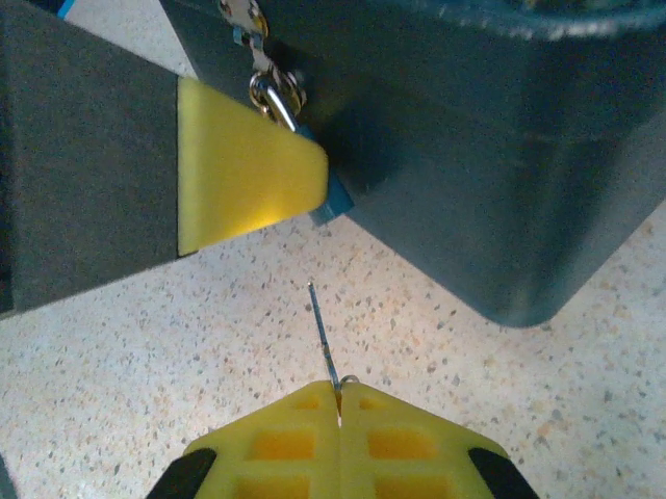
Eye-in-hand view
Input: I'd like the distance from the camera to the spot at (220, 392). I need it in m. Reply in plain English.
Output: The camera sees the spot at (220, 392) at a depth of 0.20 m.
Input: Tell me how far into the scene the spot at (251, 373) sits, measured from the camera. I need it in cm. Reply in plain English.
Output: The estimated depth of the spot at (251, 373) from the camera is 19 cm.
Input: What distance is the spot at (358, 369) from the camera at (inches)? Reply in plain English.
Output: Seen from the camera, the spot at (358, 369) lies at a depth of 7 in.
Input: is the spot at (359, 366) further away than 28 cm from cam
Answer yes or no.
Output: No
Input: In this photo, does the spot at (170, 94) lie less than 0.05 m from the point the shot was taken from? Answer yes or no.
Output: No
